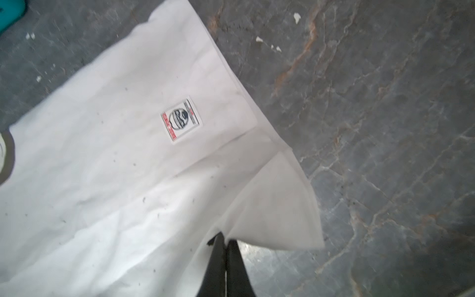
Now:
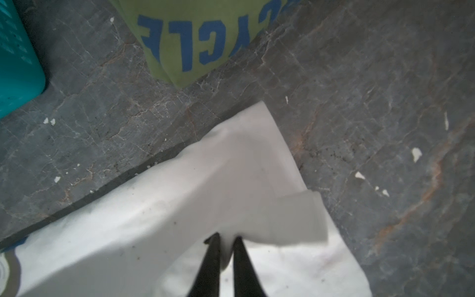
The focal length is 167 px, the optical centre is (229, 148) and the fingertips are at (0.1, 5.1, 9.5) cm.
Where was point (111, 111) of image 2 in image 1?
[76, 21]
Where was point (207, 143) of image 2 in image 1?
[145, 27]
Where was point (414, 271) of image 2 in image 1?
[305, 103]
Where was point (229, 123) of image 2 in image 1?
[159, 11]
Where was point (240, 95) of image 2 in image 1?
out of view
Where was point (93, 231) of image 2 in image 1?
[66, 103]
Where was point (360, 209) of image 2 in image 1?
[261, 63]
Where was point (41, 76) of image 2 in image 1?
[21, 2]
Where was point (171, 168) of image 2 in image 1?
[121, 47]
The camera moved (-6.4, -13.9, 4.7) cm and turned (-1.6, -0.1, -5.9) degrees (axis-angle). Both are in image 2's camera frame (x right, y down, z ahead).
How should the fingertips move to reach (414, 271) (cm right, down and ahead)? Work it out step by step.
Match in image 1: (305, 103)
Lens distortion: small
Corrected for the turn = (305, 103) rotated by (1.6, 0.1, 5.9) degrees = (310, 106)
Parallax in y = 106 − 271 = -165 px
Pixels from centre = 106 − 148 = -42 px
Depth = (focal length × move down − pixels from centre × move ahead) / parallax = (167 × (-13.9) − (-42) × 4.7) / (-165) = (-2321.3 − (-197.4)) / (-165) = -2123.9 / (-165) = 12.9 cm
Right of the camera ≈ 14.3 cm
Down from the camera ≈ 8.9 cm
From the fingertips = (right, down, depth) − fingertips = (14.3, 8.9, 12.9) − (0.1, 5.1, 9.5) = (14.2, 3.8, 3.4) cm
Between the fingers? no
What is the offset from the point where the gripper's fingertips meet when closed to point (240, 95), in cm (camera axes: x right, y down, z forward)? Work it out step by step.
Match in image 1: out of view, so can't triangulate
Estimated depth ≈ 14.6 cm
Right of the camera ≈ 0.9 cm
Down from the camera ≈ -4.4 cm
From the fingertips = (right, down, depth) − fingertips = (0.9, -4.4, 14.6) − (0.1, 5.1, 9.5) = (0.8, -9.5, 5.1) cm
Between the fingers? no
